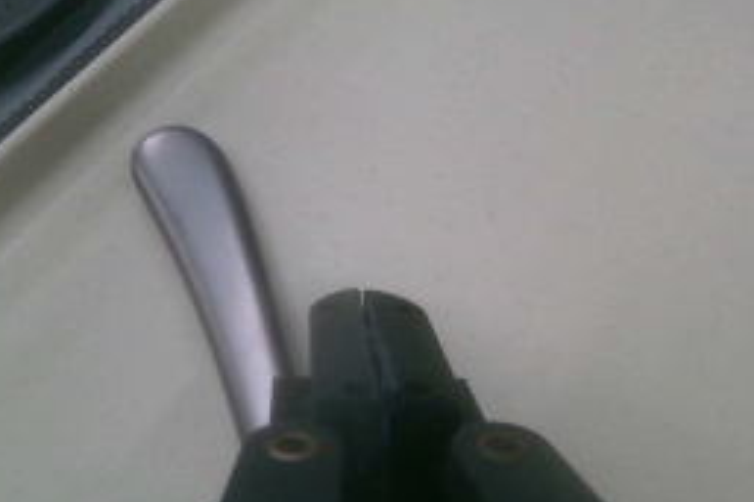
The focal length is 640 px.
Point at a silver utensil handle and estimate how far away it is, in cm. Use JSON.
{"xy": [206, 242], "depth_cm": 12.3}
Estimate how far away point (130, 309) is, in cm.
12.2
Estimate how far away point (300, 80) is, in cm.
14.0
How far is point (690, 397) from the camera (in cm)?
11.1
